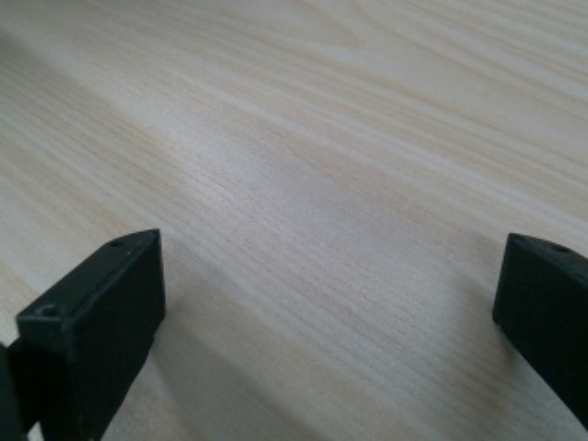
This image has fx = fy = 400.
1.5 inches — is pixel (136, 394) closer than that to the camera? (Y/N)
N
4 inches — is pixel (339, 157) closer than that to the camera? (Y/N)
N
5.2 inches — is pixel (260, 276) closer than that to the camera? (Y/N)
Y
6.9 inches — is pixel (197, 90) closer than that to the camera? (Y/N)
Y
